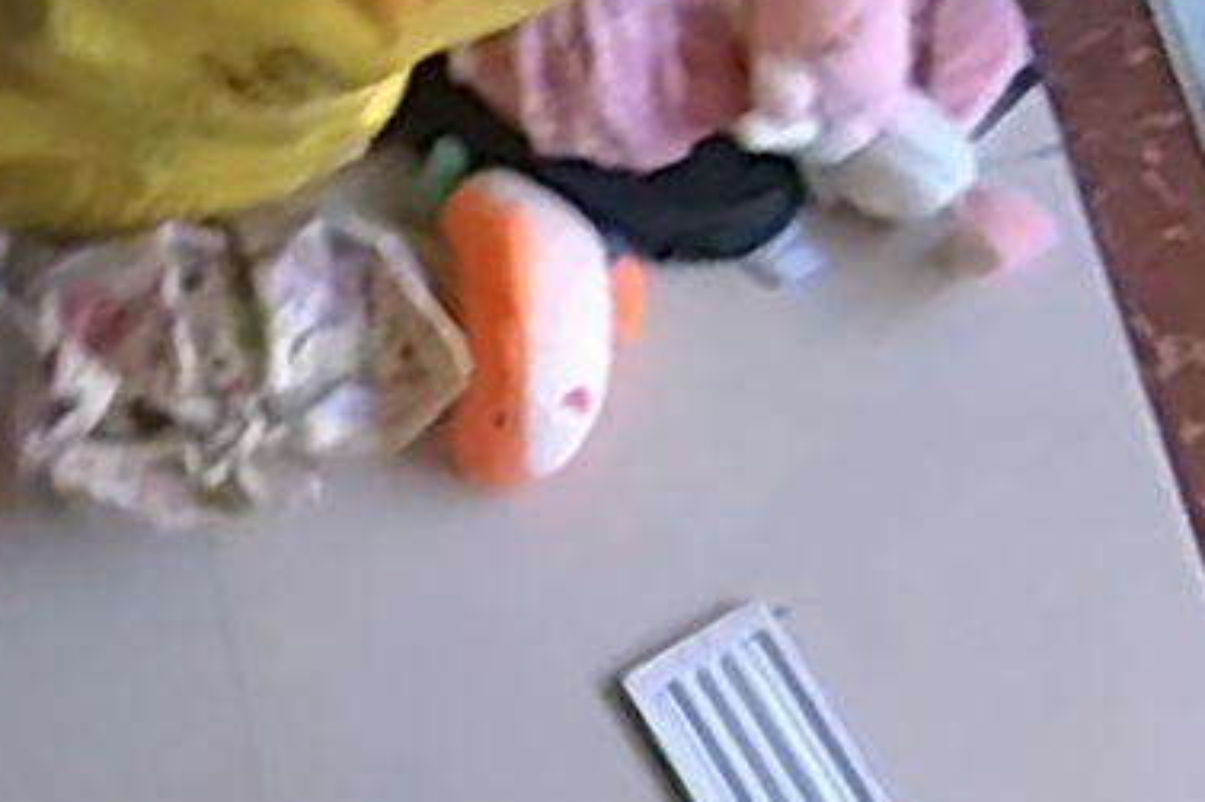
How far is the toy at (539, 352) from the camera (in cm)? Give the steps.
Opposite edges: (500, 171), (510, 495)
Physical span: about 21.6 cm
Span in pixels = sqrt((510 - 500)^2 + (495 - 171)^2) = 324 px
Focal length: about 2190 px
Depth = focal length * physical span / span in pixels = 2190 * 21.6 / 324 = 146.0 cm
